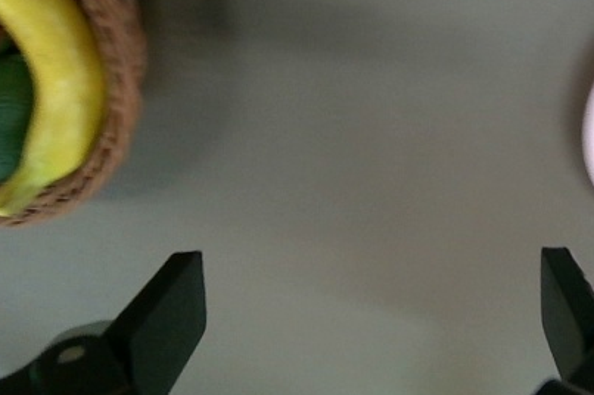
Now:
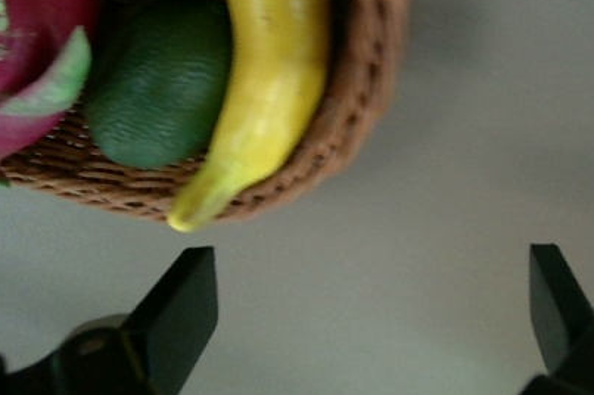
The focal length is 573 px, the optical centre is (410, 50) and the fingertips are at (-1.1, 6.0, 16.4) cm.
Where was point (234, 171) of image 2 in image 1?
[39, 169]
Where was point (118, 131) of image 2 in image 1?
out of view
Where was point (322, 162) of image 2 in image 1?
[109, 154]
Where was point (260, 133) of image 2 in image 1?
[53, 138]
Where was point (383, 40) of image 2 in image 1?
[117, 56]
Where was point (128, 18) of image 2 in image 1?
out of view
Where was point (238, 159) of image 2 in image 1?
[40, 160]
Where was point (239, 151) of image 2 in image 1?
[40, 153]
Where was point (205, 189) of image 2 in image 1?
[17, 184]
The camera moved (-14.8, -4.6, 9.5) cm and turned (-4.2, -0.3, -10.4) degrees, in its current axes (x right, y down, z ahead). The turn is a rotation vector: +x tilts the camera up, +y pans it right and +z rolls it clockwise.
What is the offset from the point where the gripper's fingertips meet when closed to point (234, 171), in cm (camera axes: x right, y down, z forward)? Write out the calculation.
Same point in image 1: (39, 169)
Lens distortion: small
With the camera's turn undone = (39, 169) rotated by (4.2, 0.3, 10.4) degrees = (35, 58)
Disparity in x = 35 − 234 = -199 px
Pixels from centre = 35 − 410 = -375 px
Depth = (focal length × move right − pixels from centre × move ahead) ÷ disparity = (573 × (-14.8) − (-375) × 9.5) ÷ (-199) = (-8480.4 − (-3562.5)) ÷ (-199) = -4917.9 ÷ (-199) = 24.7 cm
Right of the camera = (x − centre x) × depth ÷ focal length = (234 − 410) × 24.7 ÷ 573 = -7.6 cm
Down from the camera = (y − centre y) × depth ÷ focal length = (171 − 50) × 24.7 ÷ 573 = 5.2 cm
From the fingertips = (right, down, depth) − fingertips = (-7.6, 5.2, 24.7) − (-1.1, 6.0, 16.4) = (-6.5, -0.8, 8.3) cm
Would the fingertips close on that exact spot? no
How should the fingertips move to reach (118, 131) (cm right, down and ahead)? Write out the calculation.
Same point in image 1: out of view, so can't triangulate
Estimated depth ≈ 24.7 cm
Right of the camera = (x − centre x) × depth ÷ focal length = (118 − 410) × 24.7 ÷ 573 = -12.6 cm
Down from the camera = (y − centre y) × depth ÷ focal length = (131 − 50) × 24.7 ÷ 573 = 3.5 cm
From the fingertips = (right, down, depth) − fingertips = (-12.6, 3.5, 24.7) − (-1.1, 6.0, 16.4) = (-11.5, -2.5, 8.3) cm
Would the fingertips close on that exact spot? no
